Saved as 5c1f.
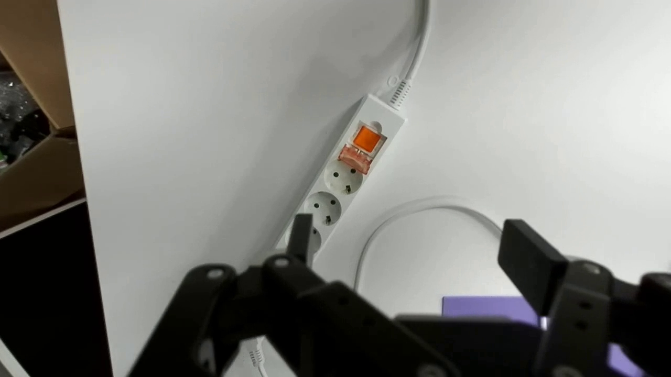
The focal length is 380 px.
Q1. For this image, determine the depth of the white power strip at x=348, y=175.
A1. around 40.1 cm

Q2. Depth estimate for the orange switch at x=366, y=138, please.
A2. around 38.6 cm

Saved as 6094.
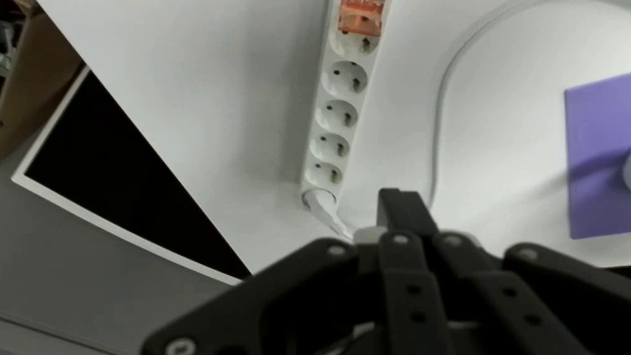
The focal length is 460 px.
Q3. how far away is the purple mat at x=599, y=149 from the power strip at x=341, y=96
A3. around 29.1 cm

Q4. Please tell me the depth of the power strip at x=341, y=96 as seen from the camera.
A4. around 42.1 cm

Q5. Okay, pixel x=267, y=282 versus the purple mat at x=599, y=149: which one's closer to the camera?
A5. pixel x=267, y=282

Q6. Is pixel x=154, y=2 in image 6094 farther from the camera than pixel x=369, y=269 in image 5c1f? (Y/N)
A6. N

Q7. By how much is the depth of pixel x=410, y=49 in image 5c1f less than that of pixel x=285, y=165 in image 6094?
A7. 15.5 cm

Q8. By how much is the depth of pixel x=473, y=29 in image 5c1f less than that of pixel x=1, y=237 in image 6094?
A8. 61.7 cm

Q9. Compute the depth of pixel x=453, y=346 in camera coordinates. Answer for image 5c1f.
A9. around 8.7 cm

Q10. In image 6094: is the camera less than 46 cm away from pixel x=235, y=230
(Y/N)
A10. N

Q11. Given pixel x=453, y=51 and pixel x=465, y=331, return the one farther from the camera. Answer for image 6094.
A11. pixel x=453, y=51

